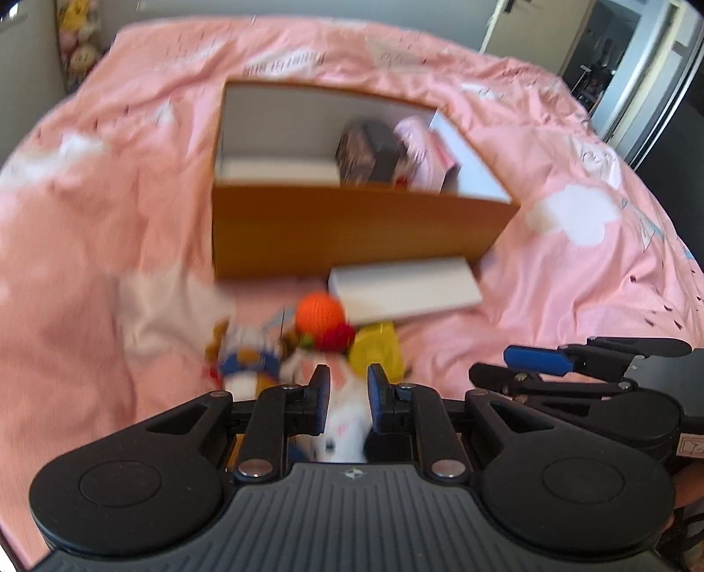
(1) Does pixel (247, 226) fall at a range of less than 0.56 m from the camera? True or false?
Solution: True.
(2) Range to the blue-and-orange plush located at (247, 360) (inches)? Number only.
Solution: 8.4
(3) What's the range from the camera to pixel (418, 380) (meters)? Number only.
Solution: 0.295
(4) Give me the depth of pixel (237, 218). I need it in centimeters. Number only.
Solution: 23.3
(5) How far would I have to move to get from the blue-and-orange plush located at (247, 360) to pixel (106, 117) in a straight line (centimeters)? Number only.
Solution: 54.3
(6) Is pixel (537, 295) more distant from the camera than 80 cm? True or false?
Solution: False.
